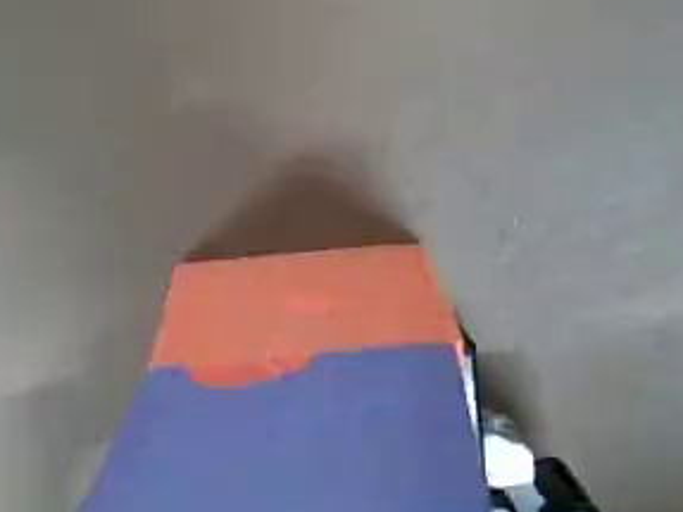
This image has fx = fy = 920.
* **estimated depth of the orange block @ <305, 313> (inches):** 7.5
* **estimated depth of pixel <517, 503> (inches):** 9.1
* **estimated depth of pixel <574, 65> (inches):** 8.7
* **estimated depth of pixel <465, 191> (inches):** 9.1
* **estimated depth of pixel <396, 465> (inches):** 5.2
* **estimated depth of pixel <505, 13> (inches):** 8.5
